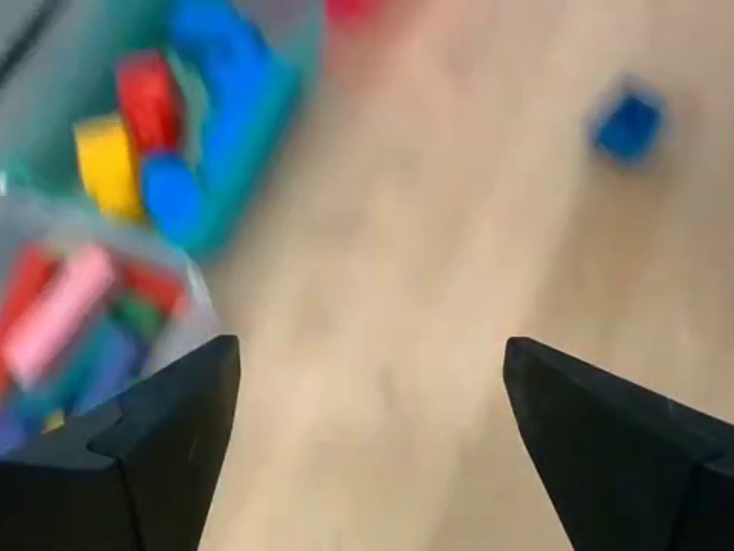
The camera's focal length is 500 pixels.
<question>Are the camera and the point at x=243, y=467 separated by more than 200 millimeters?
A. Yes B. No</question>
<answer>A</answer>
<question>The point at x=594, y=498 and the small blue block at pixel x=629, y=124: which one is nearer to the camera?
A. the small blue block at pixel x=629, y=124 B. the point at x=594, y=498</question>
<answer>B</answer>
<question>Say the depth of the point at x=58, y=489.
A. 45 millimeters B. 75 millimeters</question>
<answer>A</answer>
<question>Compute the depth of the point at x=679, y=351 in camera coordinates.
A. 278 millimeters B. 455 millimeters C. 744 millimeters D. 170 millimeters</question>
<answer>A</answer>
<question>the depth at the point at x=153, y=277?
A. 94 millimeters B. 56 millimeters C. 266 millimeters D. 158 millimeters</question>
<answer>C</answer>
